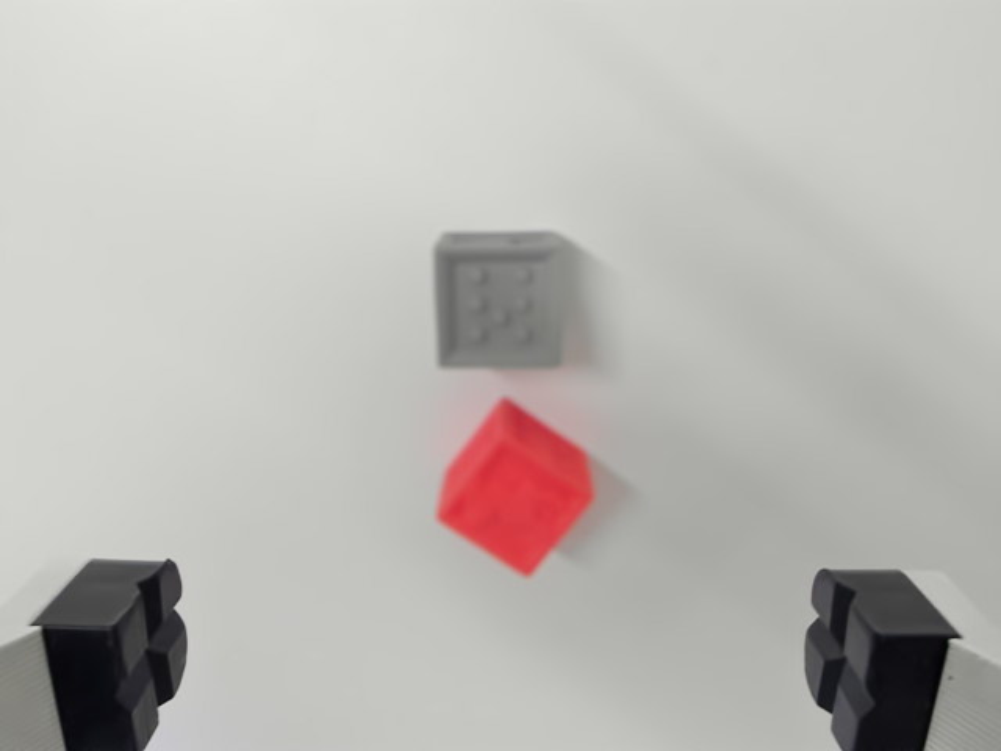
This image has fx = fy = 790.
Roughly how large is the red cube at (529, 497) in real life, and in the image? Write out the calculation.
Real size ≈ 6.7 cm
Opposite edges: (462, 451), (570, 526)
Apparent size = sqrt((570 - 462)^2 + (526 - 451)^2) = 131 px
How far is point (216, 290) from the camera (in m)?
0.390
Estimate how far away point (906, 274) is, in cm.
39.2
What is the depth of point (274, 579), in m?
0.435
